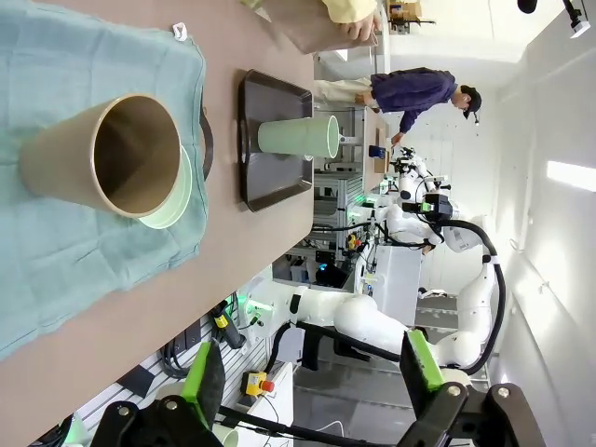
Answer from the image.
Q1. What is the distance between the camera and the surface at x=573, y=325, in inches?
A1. 83.5 in

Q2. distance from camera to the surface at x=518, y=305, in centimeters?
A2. 339.4 cm

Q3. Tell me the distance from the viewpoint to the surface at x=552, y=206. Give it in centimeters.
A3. 272.0 cm

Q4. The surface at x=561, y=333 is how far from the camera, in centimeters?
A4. 230.4 cm

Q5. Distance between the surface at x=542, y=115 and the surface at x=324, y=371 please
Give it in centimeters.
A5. 396.1 cm

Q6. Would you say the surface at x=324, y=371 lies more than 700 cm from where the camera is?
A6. No

